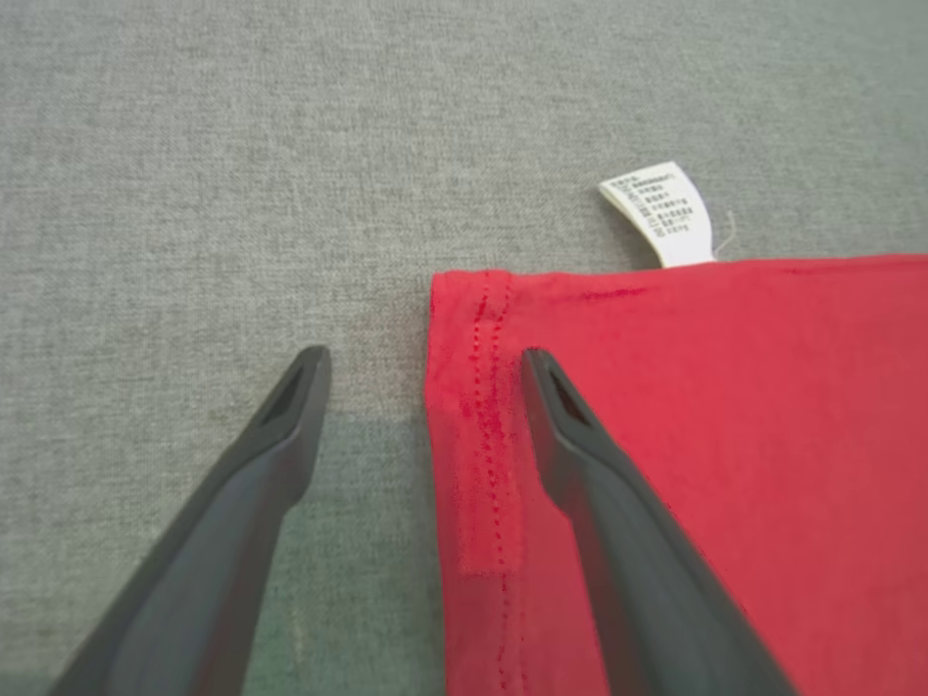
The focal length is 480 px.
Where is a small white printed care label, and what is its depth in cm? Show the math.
Position in the image: (662, 210)
Opposite edges: (633, 172), (708, 261)
Span in pixels = sqrt((708 - 633)^2 + (261 - 172)^2) = 116 px
True span ≈ 3.2 cm
Distance from the camera = focal length * true span / span in pixels = 480 * 3.2 / 116 = 13.2 cm
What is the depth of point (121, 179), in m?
0.115
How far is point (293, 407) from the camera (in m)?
0.084
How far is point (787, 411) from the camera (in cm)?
12.1
